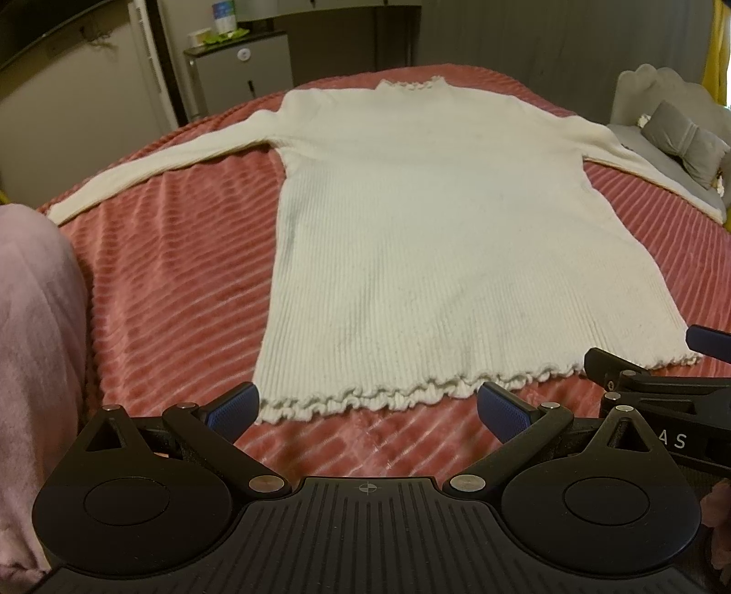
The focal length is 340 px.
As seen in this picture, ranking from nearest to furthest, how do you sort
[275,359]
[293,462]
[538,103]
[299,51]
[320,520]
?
[320,520], [293,462], [275,359], [538,103], [299,51]

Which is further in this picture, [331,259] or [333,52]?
[333,52]

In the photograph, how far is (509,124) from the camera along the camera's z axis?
44.1 centimetres

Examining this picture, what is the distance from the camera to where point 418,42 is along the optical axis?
1435 millimetres

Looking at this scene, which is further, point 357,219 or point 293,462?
point 357,219

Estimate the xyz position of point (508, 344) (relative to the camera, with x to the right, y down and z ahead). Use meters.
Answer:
(0.098, 0.030, 0.222)

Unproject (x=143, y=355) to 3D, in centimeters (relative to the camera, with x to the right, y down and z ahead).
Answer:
(-17.2, 4.2, 22.0)

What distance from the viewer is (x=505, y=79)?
618mm

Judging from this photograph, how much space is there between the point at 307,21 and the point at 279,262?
1.830 meters

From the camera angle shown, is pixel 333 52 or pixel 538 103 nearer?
pixel 538 103

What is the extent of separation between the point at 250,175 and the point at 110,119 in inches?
64.88

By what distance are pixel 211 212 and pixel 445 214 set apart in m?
0.232

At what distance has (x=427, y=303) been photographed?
0.812 feet

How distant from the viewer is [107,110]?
3.733 feet

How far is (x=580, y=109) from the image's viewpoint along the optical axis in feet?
3.328

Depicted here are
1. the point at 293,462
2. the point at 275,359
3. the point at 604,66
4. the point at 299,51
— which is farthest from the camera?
the point at 299,51

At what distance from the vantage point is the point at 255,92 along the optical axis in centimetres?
120.1

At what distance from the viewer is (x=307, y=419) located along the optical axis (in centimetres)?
20.0

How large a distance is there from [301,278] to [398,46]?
197.6 cm

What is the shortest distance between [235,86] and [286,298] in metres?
1.336

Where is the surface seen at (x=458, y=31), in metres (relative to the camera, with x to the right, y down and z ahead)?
(0.433, -1.278, 1.204)

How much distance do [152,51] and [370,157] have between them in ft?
4.470

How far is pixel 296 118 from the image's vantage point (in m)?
0.431
